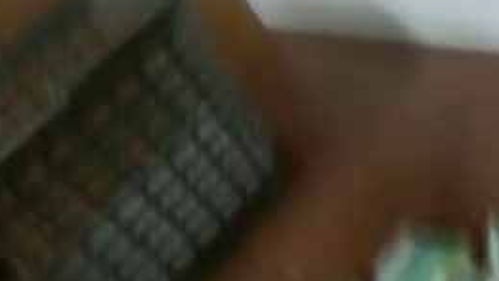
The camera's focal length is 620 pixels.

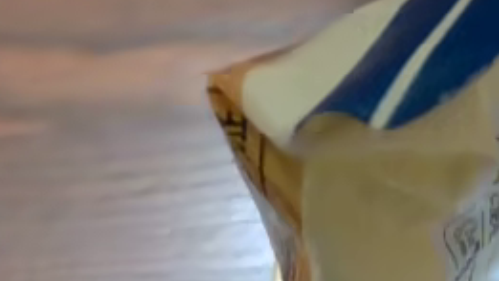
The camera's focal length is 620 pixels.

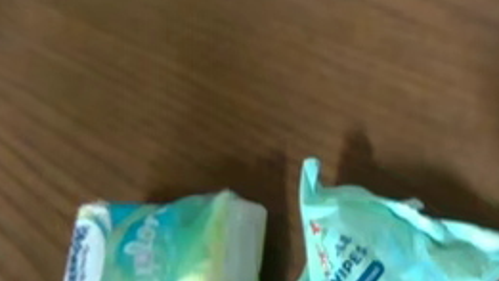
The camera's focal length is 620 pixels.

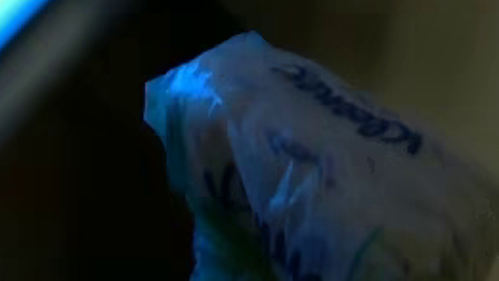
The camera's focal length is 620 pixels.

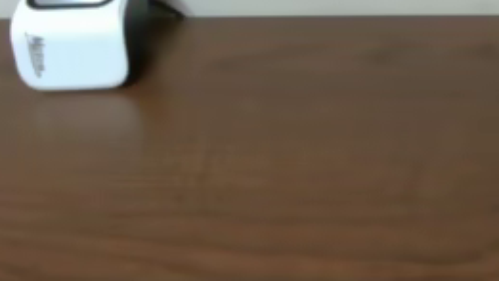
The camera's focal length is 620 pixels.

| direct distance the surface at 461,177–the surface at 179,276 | 7.1 in. |
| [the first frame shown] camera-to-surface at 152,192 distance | 24.6 in. |
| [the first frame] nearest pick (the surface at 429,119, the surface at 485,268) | The surface at 485,268. |
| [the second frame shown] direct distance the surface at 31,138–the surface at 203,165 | 2.0 in. |
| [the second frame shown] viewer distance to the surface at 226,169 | 6.4 in. |
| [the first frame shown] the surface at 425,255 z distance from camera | 20.2 in. |
